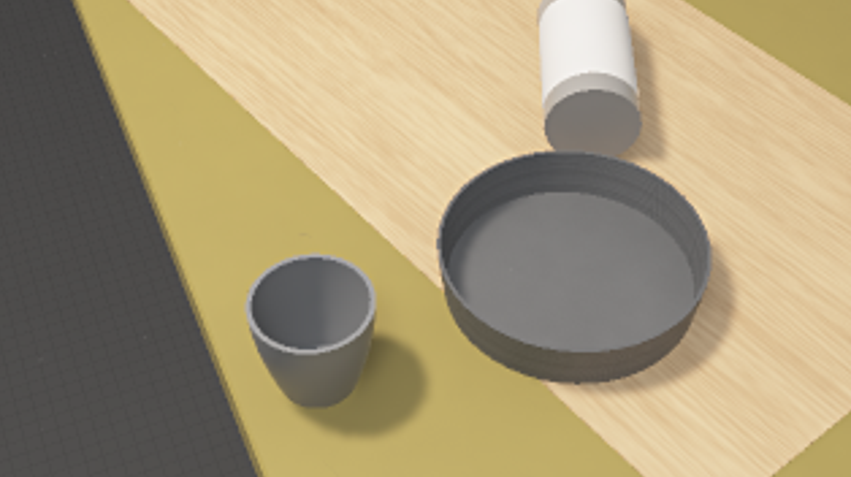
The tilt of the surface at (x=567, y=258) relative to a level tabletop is 0°.
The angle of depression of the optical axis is 47°.
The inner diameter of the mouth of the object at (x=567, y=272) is 0.14 metres.
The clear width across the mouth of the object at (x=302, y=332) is 0.06 metres.
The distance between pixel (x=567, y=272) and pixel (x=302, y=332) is 0.15 metres.
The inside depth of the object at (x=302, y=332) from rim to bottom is 0.06 metres.
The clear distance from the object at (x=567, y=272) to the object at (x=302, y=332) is 0.05 metres.
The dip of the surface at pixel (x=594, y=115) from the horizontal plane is 90°.
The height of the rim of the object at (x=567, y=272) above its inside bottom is 0.03 metres.
